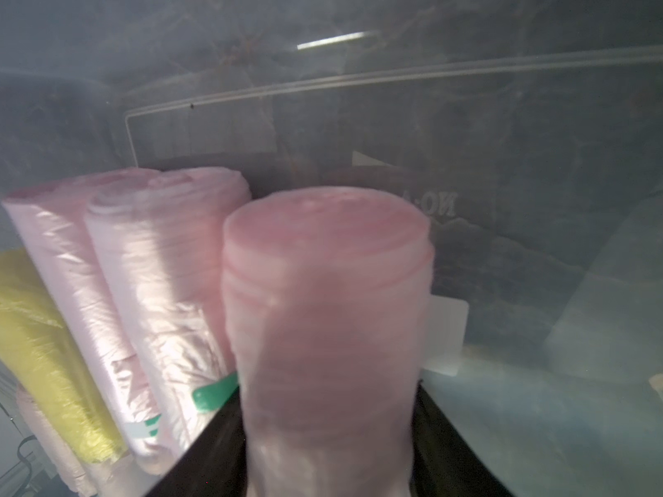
Would telling the robot to swing its gripper rightward in the camera frame send it toward it or away from it, with respect to the yellow roll at (2, 299)?

Away from it.

Two claims: the pink cylindrical plastic trash-bag roll at (154, 220) is to the left of the yellow roll at (2, 299), or the pink cylindrical plastic trash-bag roll at (154, 220) is to the right of the yellow roll at (2, 299), from the camera's view. Which direction appears in the true claim: right or left?

Right.

Compared with the right side of the image, does the left side show more or less of the pink cylindrical plastic trash-bag roll at (154, 220)?

More.

